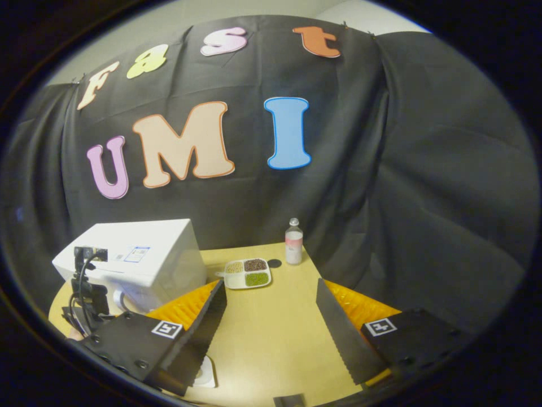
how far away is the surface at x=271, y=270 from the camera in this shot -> about 62.6 cm
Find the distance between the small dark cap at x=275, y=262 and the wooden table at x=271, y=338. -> about 35.5 cm
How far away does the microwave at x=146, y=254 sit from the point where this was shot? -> about 32.1 cm
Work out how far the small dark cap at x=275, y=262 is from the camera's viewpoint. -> about 66.8 cm
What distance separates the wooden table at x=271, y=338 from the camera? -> about 33.8 cm
